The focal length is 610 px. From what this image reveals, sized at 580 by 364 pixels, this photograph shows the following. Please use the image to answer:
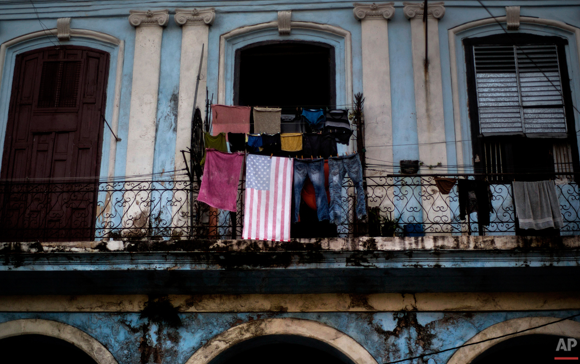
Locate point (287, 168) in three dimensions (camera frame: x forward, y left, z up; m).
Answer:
(8.16, 0.04, 0.18)

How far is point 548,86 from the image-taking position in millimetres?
9484

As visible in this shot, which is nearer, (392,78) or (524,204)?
(524,204)

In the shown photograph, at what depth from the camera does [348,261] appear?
7617mm

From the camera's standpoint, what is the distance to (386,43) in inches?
375

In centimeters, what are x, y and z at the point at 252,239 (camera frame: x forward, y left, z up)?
(770, 47, -73)

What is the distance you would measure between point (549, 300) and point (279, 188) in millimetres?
3866

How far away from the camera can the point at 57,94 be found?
9686 millimetres

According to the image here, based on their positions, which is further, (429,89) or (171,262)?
(429,89)

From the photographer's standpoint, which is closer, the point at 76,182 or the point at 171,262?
the point at 171,262

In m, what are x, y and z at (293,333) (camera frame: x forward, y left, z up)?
(8.04, -0.05, -2.01)

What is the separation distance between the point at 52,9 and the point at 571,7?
8.44 m

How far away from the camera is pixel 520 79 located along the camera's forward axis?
9556 mm

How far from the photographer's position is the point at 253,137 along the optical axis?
8769 mm

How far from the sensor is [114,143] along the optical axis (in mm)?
9290

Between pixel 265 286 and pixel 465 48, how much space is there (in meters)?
4.94

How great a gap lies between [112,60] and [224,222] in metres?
3.44

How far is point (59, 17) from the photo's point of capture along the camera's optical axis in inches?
397

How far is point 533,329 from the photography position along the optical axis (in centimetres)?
789

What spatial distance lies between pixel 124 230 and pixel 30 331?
5.98 feet

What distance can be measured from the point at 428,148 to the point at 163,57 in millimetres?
4381
